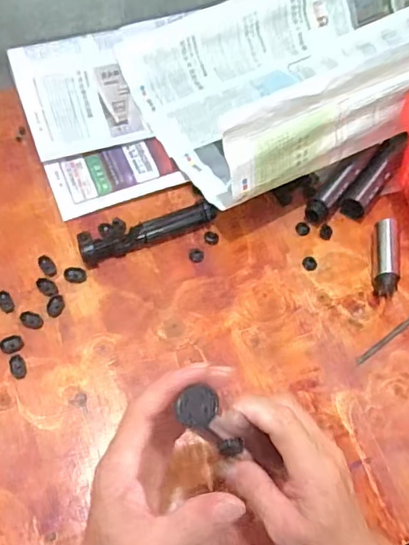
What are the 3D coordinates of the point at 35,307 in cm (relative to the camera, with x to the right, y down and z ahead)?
(-16.5, 3.8, 47.4)

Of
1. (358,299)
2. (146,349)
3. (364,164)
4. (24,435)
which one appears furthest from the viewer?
(364,164)

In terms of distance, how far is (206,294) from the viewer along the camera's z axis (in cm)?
50.0

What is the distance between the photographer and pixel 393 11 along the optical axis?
71.3 centimetres

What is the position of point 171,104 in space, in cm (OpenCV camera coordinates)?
(-4.1, -17.6, 61.0)

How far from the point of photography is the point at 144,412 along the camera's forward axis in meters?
0.264

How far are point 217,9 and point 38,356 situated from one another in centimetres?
44.1

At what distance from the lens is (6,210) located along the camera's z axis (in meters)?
0.533

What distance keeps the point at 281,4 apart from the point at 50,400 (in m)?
0.520

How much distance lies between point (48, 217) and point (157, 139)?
0.149 metres

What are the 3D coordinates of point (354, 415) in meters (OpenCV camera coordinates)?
(0.137, 0.135, 0.447)

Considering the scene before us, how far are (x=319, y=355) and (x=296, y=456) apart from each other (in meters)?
0.193

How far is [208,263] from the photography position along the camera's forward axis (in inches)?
20.41

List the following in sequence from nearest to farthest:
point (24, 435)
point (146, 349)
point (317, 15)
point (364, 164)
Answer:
1. point (24, 435)
2. point (146, 349)
3. point (364, 164)
4. point (317, 15)

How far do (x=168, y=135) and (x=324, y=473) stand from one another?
1.362 ft

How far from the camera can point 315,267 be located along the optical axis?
0.528 m

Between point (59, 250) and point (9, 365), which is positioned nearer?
point (9, 365)

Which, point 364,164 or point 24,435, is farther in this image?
point 364,164

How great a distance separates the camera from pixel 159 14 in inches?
24.64

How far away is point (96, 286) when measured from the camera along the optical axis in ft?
1.622

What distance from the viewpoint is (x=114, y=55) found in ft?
1.974

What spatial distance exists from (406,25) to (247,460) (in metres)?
0.607

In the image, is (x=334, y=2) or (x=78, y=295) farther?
(x=334, y=2)
